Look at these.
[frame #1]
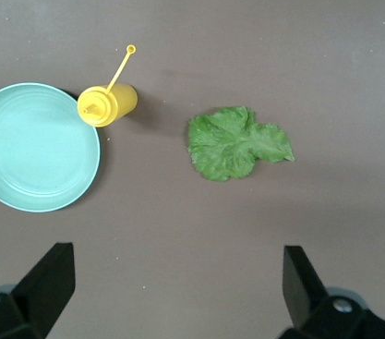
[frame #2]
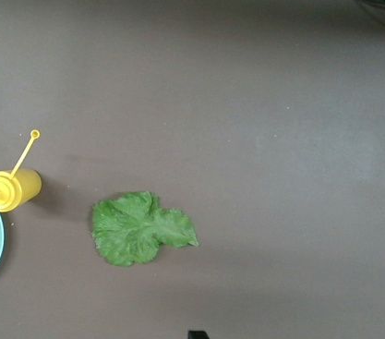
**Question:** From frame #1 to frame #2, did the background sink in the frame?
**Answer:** Yes.

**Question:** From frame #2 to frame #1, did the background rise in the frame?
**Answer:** Yes.

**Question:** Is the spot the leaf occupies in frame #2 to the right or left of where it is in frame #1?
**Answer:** Left.

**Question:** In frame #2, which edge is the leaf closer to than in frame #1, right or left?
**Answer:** Left.

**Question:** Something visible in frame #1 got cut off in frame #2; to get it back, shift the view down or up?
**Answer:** Down.

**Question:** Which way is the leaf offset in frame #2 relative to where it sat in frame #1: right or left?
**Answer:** Left.

